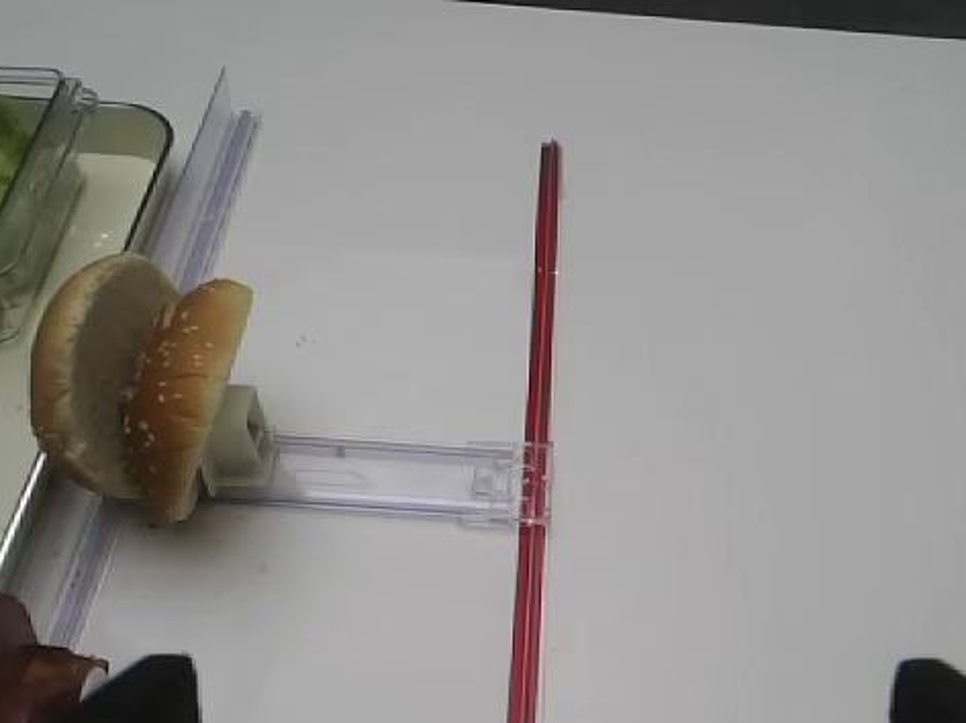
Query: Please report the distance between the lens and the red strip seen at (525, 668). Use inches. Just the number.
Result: 14
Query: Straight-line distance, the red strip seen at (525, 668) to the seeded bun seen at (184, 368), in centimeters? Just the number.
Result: 16
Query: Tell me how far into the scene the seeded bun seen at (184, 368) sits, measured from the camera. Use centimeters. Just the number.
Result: 33
